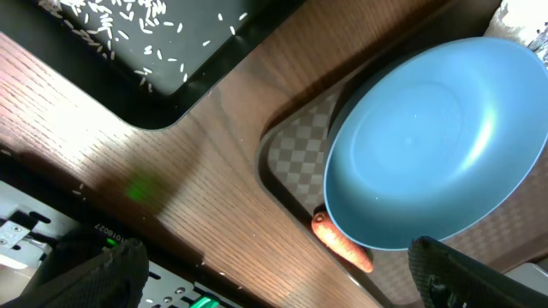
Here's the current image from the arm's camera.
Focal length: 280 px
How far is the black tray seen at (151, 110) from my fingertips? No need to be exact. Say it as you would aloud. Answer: Fifteen centimetres.
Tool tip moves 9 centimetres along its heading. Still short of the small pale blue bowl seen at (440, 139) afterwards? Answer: Yes.
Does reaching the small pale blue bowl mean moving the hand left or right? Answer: Right.
